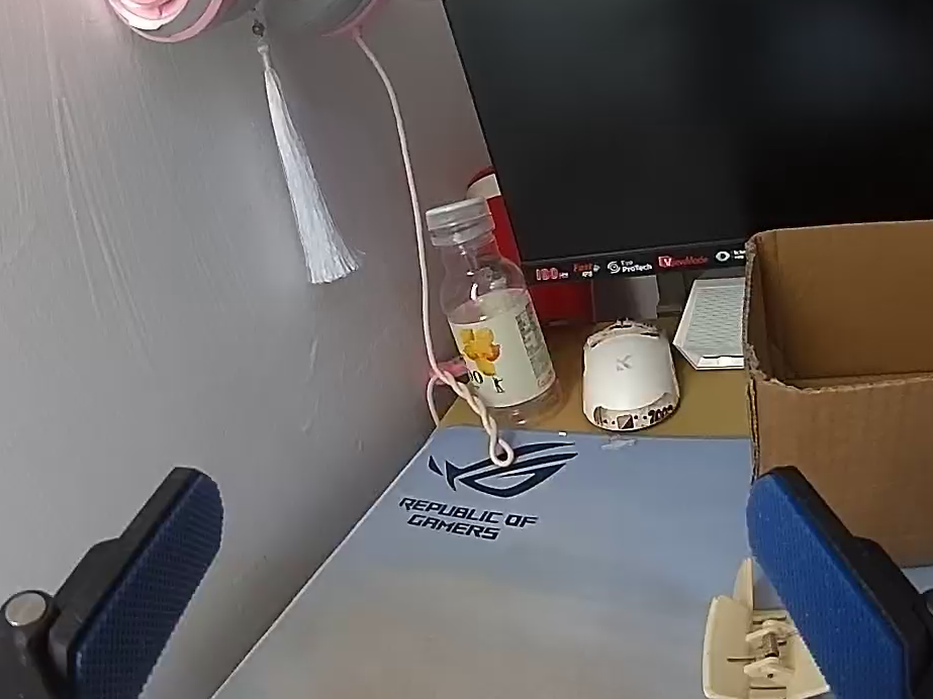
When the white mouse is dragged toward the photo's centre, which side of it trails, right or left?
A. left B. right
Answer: B.
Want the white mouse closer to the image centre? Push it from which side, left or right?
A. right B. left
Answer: A.
